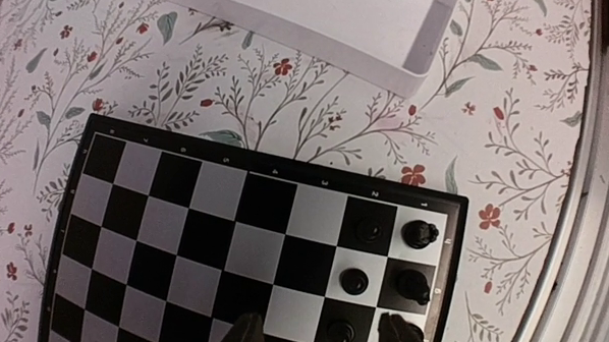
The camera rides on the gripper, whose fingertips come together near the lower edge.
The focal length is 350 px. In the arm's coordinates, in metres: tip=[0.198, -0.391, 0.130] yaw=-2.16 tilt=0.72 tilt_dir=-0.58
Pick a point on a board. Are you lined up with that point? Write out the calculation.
Board: pixel (185, 234)
Going straight down, the gripper lands at: (322, 290)
Error right in the picture ≈ -0.087 m
Error up in the picture ≈ 0.031 m
Picture right, in the arm's axes = (cos(yaw), sin(yaw)) = (cos(-2.16), sin(-2.16)) = (-0.556, -0.831)
Picture up, in the arm's axes = (-sin(yaw), cos(yaw)) = (0.831, -0.556)
Move = error right × picture right + error up × picture up = -0.087 × (-0.556, -0.831) + 0.031 × (0.831, -0.556) = (0.074, 0.055) m
Target = tip + move = (0.198, -0.391) + (0.074, 0.055) = (0.272, -0.336) m
Distance to move = √(0.074² + 0.055²) = 0.092 m
Lined up (within 0.02 m)? 0.092 ≥ 0.02, so no
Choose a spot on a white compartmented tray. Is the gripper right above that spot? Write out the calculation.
White compartmented tray: pixel (362, 6)
Going straight down, the gripper lands at: (322, 290)
Error right in the picture ≈ 0.032 m
Error up in the picture ≈ 0.211 m
Picture right, in the arm's axes = (cos(yaw), sin(yaw)) = (cos(-2.16), sin(-2.16)) = (-0.556, -0.831)
Picture up, in the arm's axes = (-sin(yaw), cos(yaw)) = (0.831, -0.556)
Move = error right × picture right + error up × picture up = 0.032 × (-0.556, -0.831) + 0.211 × (0.831, -0.556) = (0.158, -0.144) m
Target = tip + move = (0.198, -0.391) + (0.158, -0.144) = (0.356, -0.535) m
Distance to move = √(0.158² + (-0.144)²) = 0.214 m
Lined up (within 0.02 m)? 0.214 ≥ 0.02, so no
